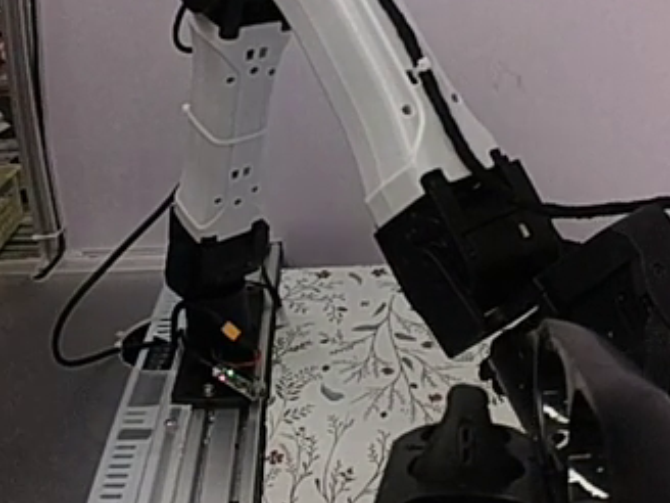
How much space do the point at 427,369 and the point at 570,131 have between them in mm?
370

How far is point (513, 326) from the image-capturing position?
1.066 feet

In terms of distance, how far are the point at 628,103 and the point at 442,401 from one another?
461 millimetres

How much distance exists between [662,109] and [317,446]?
0.60m

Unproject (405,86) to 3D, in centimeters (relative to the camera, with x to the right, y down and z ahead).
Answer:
(3.4, -8.1, 33.4)

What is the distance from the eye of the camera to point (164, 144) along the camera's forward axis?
806 millimetres

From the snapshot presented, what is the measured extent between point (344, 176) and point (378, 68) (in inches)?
19.66

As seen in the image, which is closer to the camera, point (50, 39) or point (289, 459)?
point (289, 459)

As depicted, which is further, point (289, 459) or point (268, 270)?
point (268, 270)

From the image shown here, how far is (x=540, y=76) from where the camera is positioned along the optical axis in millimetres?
775

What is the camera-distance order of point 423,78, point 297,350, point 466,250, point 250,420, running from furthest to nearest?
1. point 297,350
2. point 250,420
3. point 423,78
4. point 466,250

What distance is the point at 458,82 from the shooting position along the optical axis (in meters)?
0.78

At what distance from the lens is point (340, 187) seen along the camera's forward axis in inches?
33.03

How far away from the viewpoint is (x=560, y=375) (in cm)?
9.7

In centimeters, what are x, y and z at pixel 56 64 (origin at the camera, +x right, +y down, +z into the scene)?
(-33.3, -21.1, 75.9)

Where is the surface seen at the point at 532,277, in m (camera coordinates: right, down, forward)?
(0.096, 0.013, 0.331)

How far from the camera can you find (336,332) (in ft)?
2.26

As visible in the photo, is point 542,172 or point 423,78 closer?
point 423,78

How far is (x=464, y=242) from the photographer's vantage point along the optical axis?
315 millimetres

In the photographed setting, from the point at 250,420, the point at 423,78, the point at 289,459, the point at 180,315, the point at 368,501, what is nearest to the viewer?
the point at 423,78

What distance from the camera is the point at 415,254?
33.2 centimetres

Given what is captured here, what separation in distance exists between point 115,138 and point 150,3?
6.49 inches

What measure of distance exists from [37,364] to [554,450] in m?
0.66
